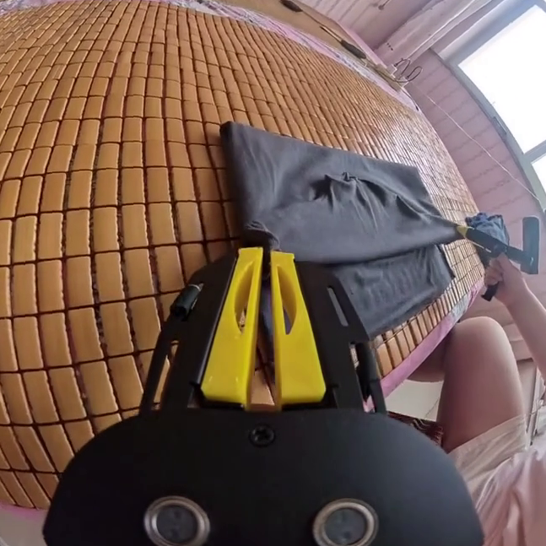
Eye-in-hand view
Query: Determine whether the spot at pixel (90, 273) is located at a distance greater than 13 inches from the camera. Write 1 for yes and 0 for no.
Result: 0
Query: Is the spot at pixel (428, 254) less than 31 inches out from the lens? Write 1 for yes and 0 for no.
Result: 1
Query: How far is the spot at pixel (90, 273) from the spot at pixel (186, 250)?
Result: 3.3 inches
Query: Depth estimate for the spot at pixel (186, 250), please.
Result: 7.9 inches
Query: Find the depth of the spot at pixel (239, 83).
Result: 12.1 inches
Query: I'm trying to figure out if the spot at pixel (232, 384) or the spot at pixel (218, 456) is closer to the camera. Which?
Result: The spot at pixel (218, 456)
